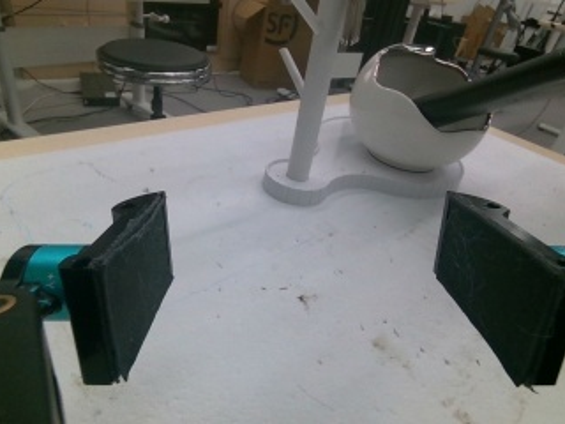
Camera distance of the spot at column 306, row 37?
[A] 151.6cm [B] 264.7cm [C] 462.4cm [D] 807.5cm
B

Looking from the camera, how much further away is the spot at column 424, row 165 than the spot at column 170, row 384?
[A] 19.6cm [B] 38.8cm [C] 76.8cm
A

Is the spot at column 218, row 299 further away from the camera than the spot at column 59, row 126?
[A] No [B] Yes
A

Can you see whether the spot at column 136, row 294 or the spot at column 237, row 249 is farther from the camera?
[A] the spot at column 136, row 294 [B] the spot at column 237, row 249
B

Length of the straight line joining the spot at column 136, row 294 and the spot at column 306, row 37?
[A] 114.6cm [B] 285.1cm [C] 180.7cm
B

